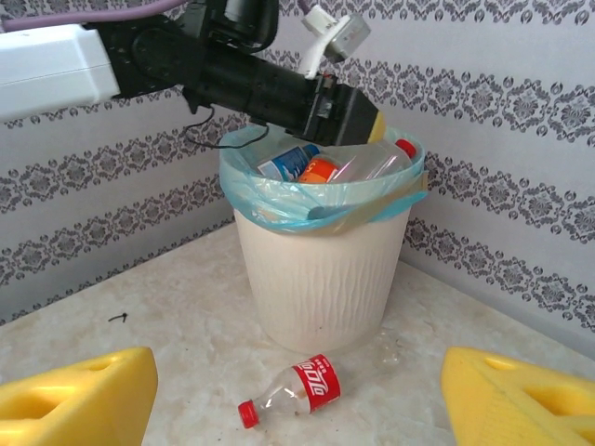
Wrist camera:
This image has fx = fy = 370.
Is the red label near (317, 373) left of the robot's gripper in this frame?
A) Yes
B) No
B) No
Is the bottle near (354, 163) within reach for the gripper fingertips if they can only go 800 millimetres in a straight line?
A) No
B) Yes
B) Yes
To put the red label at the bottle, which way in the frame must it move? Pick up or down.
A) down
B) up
B) up
